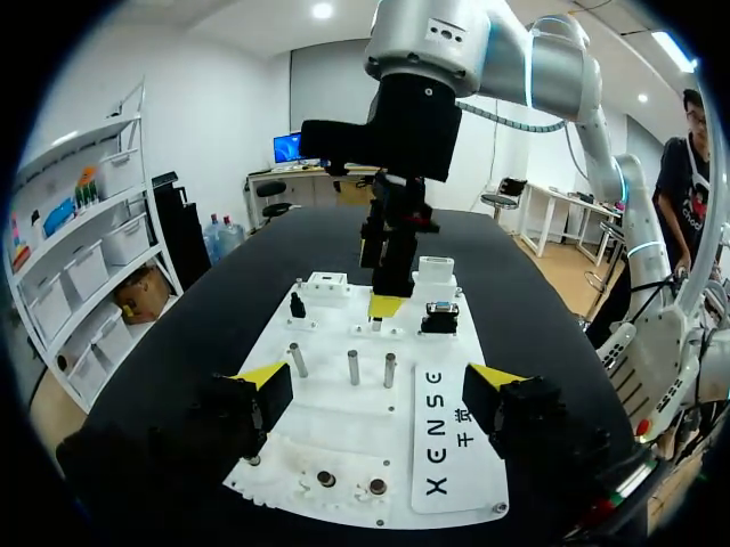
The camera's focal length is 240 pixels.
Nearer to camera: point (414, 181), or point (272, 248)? point (414, 181)
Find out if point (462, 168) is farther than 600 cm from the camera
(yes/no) no
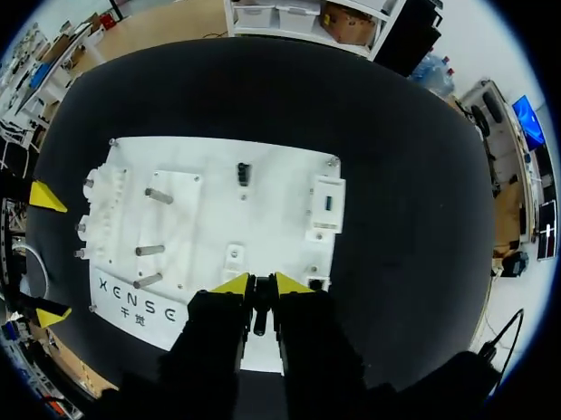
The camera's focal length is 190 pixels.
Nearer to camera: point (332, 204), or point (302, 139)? point (332, 204)
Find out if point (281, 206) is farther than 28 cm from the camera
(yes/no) no
